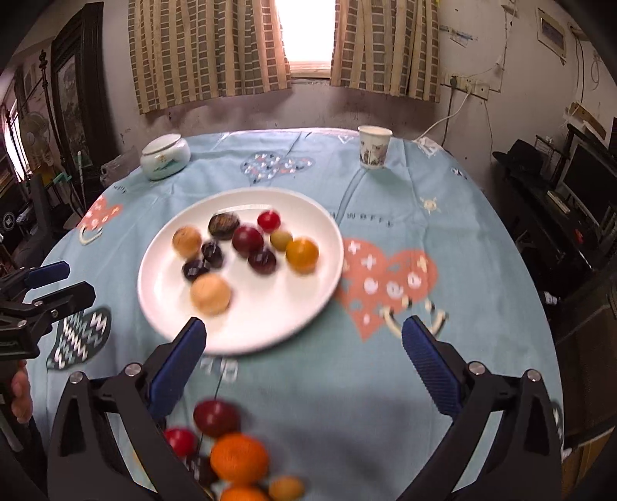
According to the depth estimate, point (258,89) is 83 cm from the camera.
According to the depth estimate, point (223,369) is 20 cm from the camera.
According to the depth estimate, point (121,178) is 84 cm from the camera.
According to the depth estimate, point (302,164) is 48 cm from the camera.
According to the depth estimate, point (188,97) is 92 cm from the camera.
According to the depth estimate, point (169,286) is 26 cm from the camera.
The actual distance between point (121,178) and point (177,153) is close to 69 cm.
